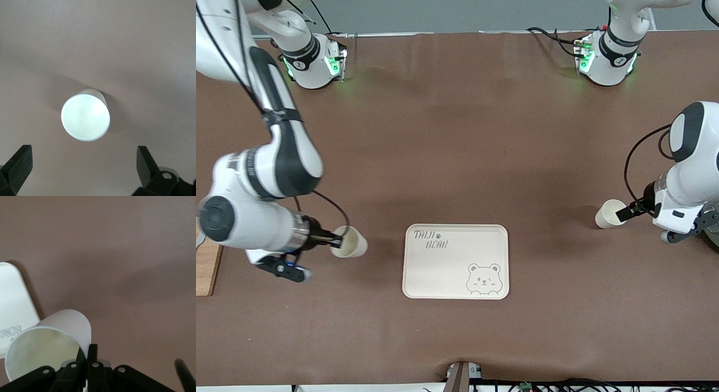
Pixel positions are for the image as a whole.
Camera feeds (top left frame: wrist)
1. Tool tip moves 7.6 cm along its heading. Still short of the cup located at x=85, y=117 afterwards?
yep
